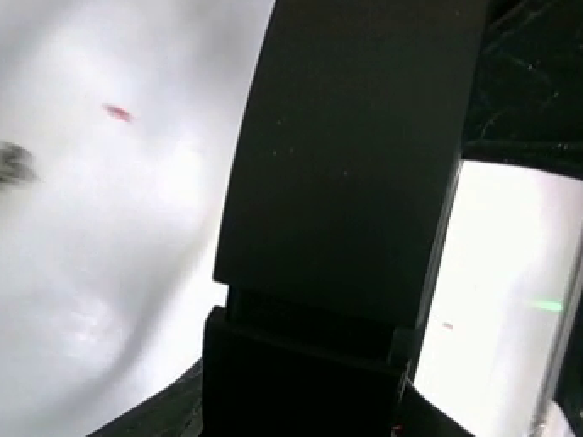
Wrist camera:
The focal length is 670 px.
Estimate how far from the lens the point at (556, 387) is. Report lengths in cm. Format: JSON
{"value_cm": 48.2}

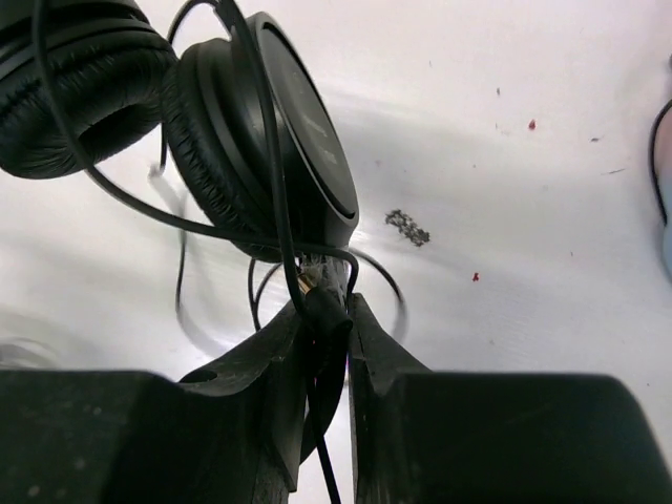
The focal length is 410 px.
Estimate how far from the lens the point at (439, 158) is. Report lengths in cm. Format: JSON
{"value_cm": 23.8}

